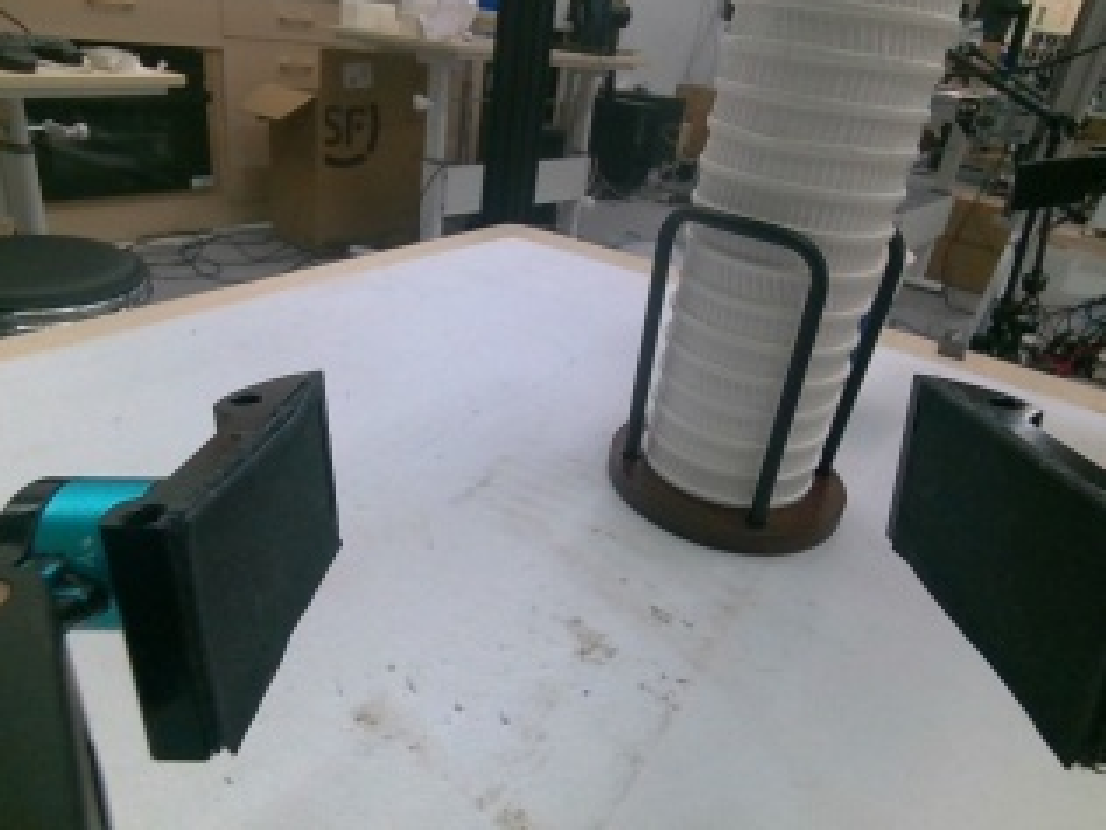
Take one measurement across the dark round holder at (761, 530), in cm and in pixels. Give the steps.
Physical size ≈ 12.7 cm
Edge pixels: (715, 548), (785, 230)
Size in the image = √((785 - 715)² + (548 - 230)²) = 326 px
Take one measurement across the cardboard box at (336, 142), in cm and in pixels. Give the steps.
Physical size ≈ 60.3 cm
Edge pixels: (336, 50), (336, 243)
Size in the image = 243 - 50 = 193 px
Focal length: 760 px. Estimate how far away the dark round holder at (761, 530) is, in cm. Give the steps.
Depth = focal length × physical size / size in the image = 760 × 12.7 / 326 = 29.6 cm
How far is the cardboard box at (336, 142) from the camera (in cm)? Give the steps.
Depth = focal length × physical size / size in the image = 760 × 60.3 / 193 = 237.5 cm
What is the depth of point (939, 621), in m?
0.285
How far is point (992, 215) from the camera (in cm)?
296.1
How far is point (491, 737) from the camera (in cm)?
21.6
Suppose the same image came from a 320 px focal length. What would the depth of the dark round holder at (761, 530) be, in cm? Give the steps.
Depth = focal length × physical size / size in the image = 320 × 12.7 / 326 = 12.5 cm
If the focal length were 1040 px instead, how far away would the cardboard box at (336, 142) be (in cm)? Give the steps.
Depth = focal length × physical size / size in the image = 1040 × 60.3 / 193 = 324.9 cm
